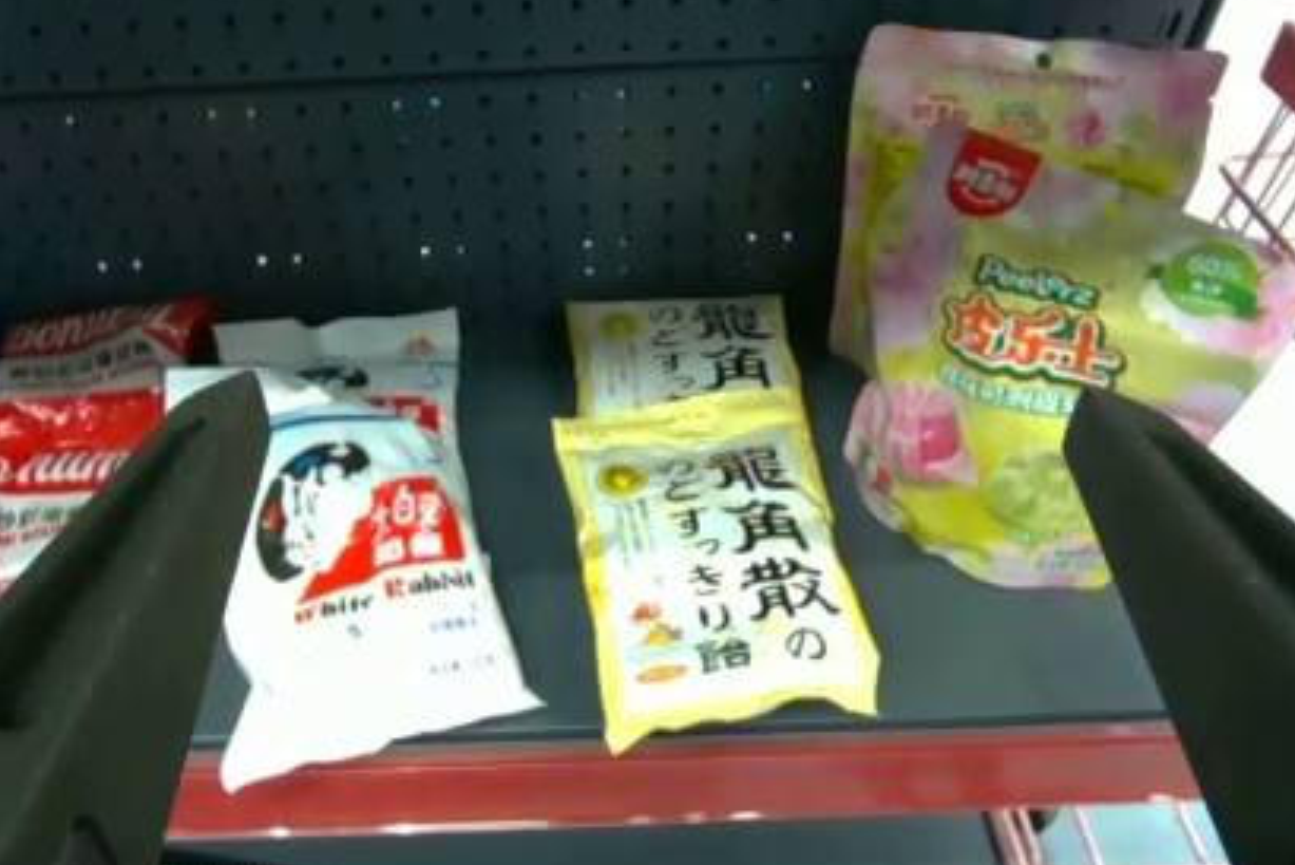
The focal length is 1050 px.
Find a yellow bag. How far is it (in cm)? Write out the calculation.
Pixel: (729, 619)
Edges: (587, 589), (830, 548)
Size in the image = √((830 − 587)² + (589 − 548)²) = 246 px
Actual size ≈ 10.4 cm
Distance from the camera = focal length × actual size / size in the image = 1050 × 10.4 / 246 = 44.4 cm
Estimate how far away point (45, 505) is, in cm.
44.1
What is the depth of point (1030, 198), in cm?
38.6
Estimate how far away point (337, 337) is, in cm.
51.8
